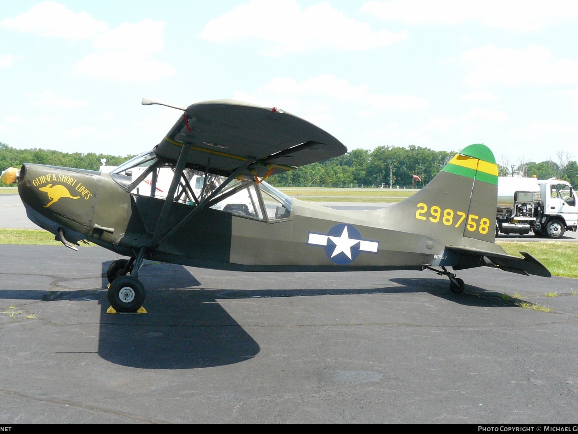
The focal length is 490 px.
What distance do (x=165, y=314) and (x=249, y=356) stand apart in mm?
2182

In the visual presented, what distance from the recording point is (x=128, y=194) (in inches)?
303

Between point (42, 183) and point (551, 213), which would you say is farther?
point (551, 213)

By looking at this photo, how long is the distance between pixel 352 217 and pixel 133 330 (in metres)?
4.45

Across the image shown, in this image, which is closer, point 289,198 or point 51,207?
point 51,207

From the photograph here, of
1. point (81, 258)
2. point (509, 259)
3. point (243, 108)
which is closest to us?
point (243, 108)

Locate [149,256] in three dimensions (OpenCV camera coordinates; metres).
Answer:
(-2.23, 0.62, 7.74)

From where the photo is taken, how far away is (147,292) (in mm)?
8667

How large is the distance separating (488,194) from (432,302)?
8.30 ft

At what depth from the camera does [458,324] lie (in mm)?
7192

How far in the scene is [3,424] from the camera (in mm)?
3555

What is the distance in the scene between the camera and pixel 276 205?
8.49 metres

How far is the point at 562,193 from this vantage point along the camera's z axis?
23403mm

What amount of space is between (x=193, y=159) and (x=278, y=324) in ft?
9.62

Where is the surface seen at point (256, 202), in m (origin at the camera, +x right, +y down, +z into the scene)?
(-0.56, -0.25, 8.30)

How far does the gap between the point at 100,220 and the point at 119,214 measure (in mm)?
303

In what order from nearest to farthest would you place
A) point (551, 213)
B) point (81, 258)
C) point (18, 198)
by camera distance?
point (81, 258) < point (551, 213) < point (18, 198)

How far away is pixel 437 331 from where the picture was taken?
6799mm

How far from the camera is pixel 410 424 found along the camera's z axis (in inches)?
153

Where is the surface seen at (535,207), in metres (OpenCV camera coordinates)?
(11.47, -0.43, 23.09)

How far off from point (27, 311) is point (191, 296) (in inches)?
102

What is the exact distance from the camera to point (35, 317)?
661cm

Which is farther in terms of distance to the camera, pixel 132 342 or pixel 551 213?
pixel 551 213
